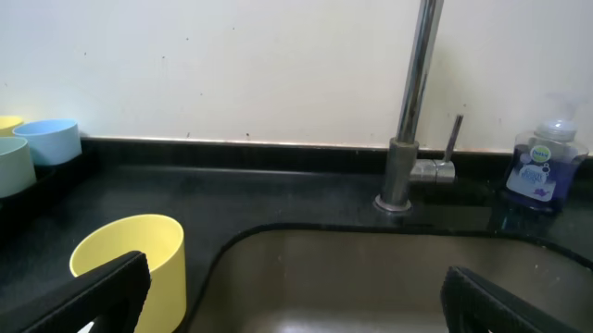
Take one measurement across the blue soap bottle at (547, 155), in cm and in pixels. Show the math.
Physical size ≈ 14.8 cm
Opposite edges: (524, 205), (571, 104)
Size in pixels = √((571 − 524)² + (205 − 104)²) = 111 px
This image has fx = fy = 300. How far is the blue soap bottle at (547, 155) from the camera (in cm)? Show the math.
Depth = focal length × physical size ÷ size in pixels = 300 × 14.8 ÷ 111 = 40.0 cm
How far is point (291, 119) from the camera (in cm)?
48.9
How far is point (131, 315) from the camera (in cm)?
8.7
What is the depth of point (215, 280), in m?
0.318
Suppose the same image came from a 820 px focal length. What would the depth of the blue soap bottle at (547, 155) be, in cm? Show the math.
Depth = focal length × physical size ÷ size in pixels = 820 × 14.8 ÷ 111 = 109.3 cm
